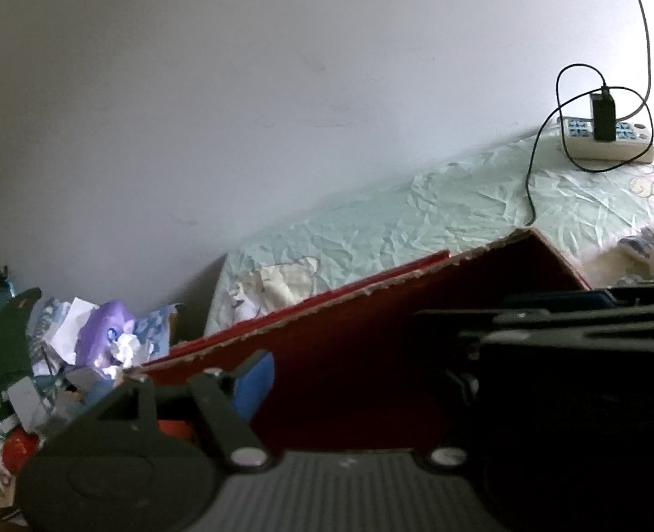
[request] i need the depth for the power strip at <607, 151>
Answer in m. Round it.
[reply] 0.34
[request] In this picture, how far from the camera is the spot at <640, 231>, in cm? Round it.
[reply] 25
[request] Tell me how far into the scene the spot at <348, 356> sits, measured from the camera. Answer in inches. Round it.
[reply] 8
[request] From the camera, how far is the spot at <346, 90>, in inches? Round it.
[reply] 17
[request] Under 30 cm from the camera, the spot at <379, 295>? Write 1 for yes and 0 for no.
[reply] 1
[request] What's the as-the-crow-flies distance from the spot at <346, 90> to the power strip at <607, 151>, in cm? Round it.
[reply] 39
